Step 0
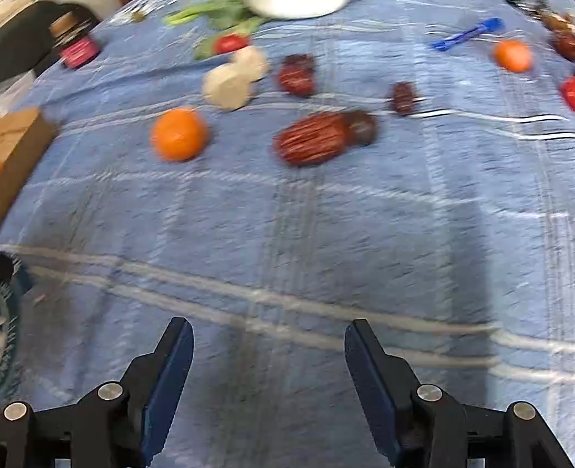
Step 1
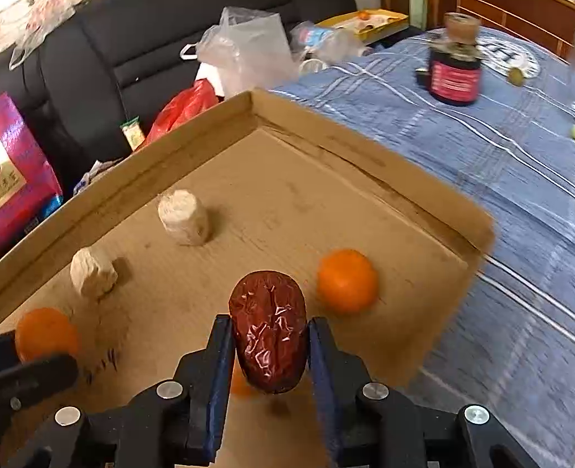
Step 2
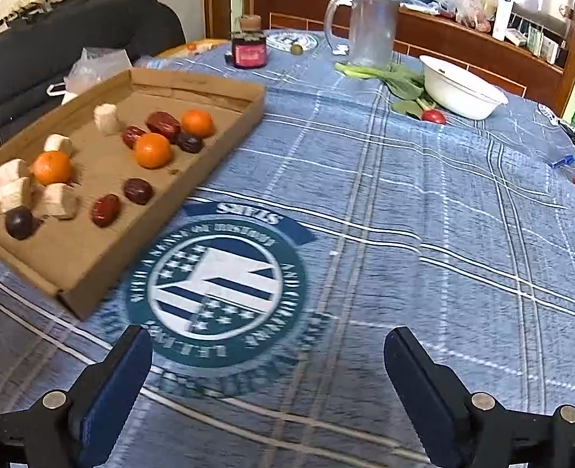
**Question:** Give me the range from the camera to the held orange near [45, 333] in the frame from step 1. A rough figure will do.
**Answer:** The range from the camera to the held orange near [45, 333] in the frame from step 1 is 13 centimeters.

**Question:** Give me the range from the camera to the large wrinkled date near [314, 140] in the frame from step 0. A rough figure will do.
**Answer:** In camera coordinates, the large wrinkled date near [314, 140] in the frame from step 0 has a depth of 19 centimeters.

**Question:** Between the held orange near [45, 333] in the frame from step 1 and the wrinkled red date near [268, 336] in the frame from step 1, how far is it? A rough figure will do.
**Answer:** The held orange near [45, 333] in the frame from step 1 lies at a distance from the wrinkled red date near [268, 336] in the frame from step 1 of about 11 centimeters.

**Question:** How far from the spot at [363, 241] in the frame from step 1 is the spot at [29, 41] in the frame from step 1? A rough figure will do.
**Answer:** The segment joining the spot at [29, 41] in the frame from step 1 and the spot at [363, 241] in the frame from step 1 has a length of 100 centimeters.

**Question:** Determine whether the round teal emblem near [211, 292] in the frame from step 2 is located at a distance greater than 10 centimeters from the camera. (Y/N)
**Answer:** Y.

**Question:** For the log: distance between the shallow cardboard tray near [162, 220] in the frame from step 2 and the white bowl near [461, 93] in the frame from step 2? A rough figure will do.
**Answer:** A straight line from the shallow cardboard tray near [162, 220] in the frame from step 2 to the white bowl near [461, 93] in the frame from step 2 would be 41 centimeters long.

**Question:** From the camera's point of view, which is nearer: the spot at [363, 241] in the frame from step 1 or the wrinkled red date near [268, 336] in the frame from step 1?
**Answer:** Comparing how far the spot at [363, 241] in the frame from step 1 and the wrinkled red date near [268, 336] in the frame from step 1 are from the camera, the nearer is the wrinkled red date near [268, 336] in the frame from step 1.

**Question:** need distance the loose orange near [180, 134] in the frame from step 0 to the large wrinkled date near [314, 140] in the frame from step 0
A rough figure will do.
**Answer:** The direct distance between the loose orange near [180, 134] in the frame from step 0 and the large wrinkled date near [314, 140] in the frame from step 0 works out to 9 centimeters.

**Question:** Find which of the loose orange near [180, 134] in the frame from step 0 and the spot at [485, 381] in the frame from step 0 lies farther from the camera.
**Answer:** Of the loose orange near [180, 134] in the frame from step 0 and the spot at [485, 381] in the frame from step 0, the one sitting further away is the loose orange near [180, 134] in the frame from step 0.

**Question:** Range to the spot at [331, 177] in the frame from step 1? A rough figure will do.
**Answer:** Looking through the camera, the spot at [331, 177] in the frame from step 1 is about 23 centimeters away.

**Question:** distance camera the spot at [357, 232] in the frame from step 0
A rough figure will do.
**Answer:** The distance from the camera to the spot at [357, 232] in the frame from step 0 is 17 centimeters.

